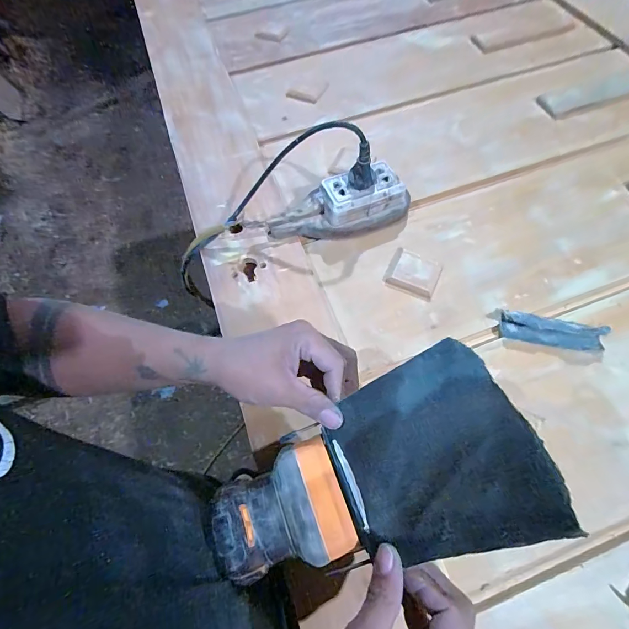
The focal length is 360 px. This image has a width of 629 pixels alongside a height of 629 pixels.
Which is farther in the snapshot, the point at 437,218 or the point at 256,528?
the point at 437,218

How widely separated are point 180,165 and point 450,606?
2.113ft

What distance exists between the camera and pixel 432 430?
23.0cm

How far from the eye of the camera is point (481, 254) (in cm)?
50.7

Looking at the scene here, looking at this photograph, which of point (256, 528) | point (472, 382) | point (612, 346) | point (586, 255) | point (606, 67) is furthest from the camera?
point (606, 67)

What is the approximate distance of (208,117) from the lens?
0.652 m

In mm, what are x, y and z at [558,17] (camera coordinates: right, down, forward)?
(525, -641, 785)

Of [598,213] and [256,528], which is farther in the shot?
[598,213]

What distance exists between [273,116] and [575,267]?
0.537 m

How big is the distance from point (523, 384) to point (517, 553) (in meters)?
0.168

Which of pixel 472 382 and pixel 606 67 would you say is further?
pixel 606 67

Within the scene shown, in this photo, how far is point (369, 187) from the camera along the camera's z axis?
48.2 centimetres

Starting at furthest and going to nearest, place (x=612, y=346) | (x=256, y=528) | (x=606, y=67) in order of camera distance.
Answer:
(x=606, y=67), (x=612, y=346), (x=256, y=528)

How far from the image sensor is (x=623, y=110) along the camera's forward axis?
2.074ft

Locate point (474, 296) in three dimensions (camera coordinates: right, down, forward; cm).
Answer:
(20.6, -2.4, 47.0)

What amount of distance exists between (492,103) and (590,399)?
1.780 feet

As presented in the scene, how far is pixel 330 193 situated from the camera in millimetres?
491

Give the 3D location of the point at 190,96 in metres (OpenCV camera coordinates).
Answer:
(-0.237, -0.414, 0.693)

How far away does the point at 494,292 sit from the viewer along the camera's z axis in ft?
1.559

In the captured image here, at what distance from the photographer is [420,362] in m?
0.223

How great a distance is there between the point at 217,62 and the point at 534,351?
0.758 m

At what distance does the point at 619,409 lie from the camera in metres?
0.400

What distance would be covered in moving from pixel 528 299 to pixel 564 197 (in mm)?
205
